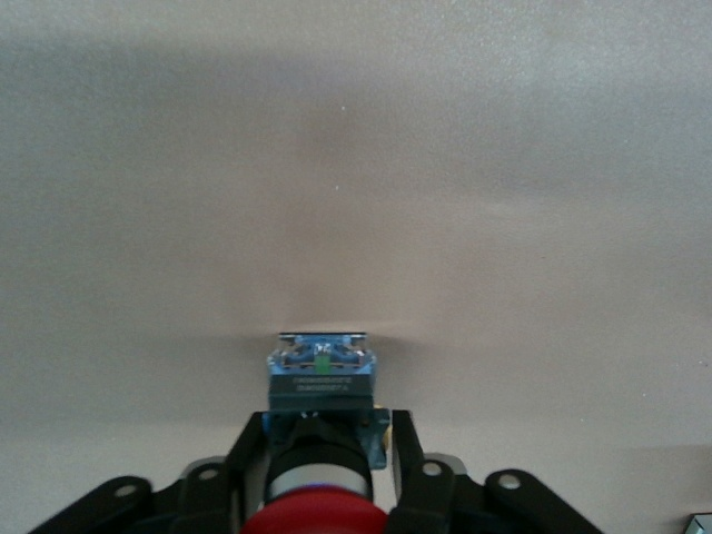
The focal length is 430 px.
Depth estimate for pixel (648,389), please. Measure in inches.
roughly 7.2 in

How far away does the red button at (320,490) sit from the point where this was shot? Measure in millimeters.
roughly 103 mm

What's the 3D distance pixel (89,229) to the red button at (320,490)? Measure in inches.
roughly 4.2 in

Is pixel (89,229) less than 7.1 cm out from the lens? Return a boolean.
false

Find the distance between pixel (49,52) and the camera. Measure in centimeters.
roughly 11.5 cm

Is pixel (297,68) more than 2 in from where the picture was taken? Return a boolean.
true

